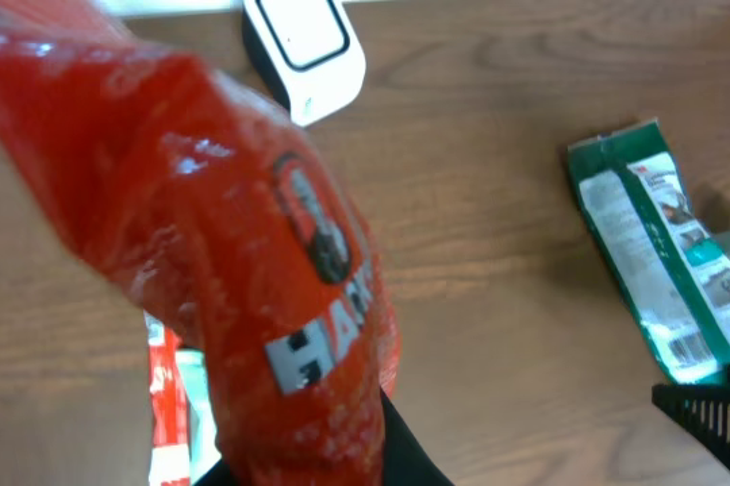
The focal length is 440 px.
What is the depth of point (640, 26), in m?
0.591
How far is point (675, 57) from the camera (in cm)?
59.0
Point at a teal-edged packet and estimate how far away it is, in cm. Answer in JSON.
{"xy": [684, 288], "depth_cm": 47.0}
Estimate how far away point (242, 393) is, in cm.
6.4
